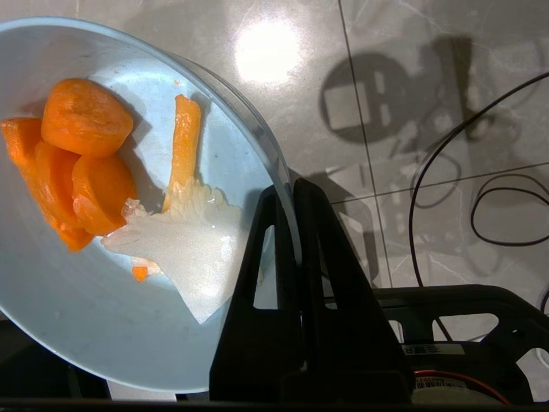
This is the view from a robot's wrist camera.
Prompt: Where along the depth axis is the spot at pixel [377, 101], counting from the camera? Answer in inches. Roughly is fine. Answer in a sentence.
Response: In this image, the depth of the spot at pixel [377, 101] is roughly 24 inches.

Prompt: Of the two, the spot at pixel [498, 86] and the spot at pixel [518, 266], which is closest to the camera? Answer in a sentence.
Response: Of the two, the spot at pixel [498, 86] and the spot at pixel [518, 266], the one nearest the camera is the spot at pixel [498, 86].

Prompt: What's the camera's distance to the spot at pixel [414, 191]? Answer in inches. Roughly is fine. Answer in a sentence.
Response: The camera sees the spot at pixel [414, 191] at a depth of 26 inches.

